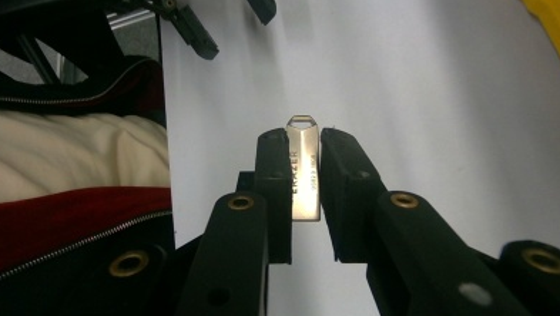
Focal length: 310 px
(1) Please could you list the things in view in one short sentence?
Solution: In view are a black gripper, a small metallic stick, a pale flat surface, red and cream fabric with a zipper, and a bit of something yellow in a corner.
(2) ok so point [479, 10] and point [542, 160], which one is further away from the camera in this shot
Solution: point [479, 10]
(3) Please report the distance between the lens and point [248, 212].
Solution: 2.8 inches
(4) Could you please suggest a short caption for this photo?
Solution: Gripper holding a small metallic object
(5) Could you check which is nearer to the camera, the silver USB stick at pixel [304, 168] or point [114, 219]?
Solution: the silver USB stick at pixel [304, 168]
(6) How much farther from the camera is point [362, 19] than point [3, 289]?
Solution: 3.3 inches
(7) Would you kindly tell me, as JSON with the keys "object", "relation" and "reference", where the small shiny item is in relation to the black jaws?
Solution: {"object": "small shiny metallic item", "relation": "between", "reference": "black gripper jaws"}
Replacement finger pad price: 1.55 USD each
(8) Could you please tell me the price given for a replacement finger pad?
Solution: 1.55 USD each
